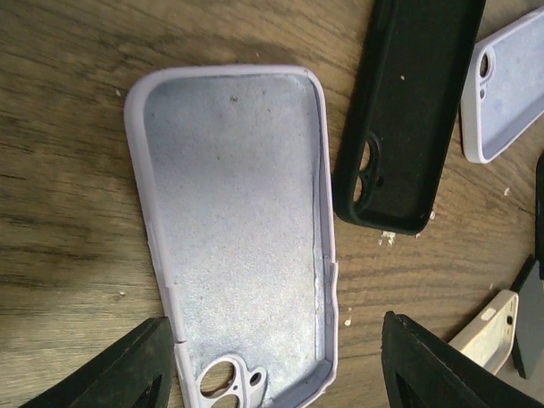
In this image, which is closer: point (444, 177) or point (262, 195)?

point (262, 195)

More than 110 mm between the camera and point (413, 245)? Reply YES or NO.

YES

Camera-to-point (95, 23) range, in mm?

roughly 98 mm

